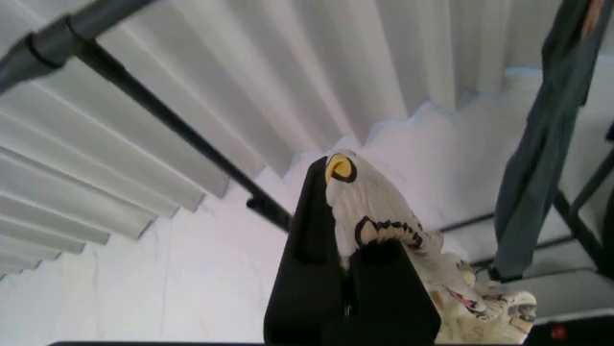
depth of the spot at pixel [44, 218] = 1.57 m.
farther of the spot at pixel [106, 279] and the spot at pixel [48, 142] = The spot at pixel [106, 279].
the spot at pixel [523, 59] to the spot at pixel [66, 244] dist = 2.55 m.
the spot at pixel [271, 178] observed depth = 1.59 m.
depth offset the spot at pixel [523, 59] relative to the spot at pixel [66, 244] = -0.59 m.
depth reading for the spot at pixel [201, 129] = 1.29 m.
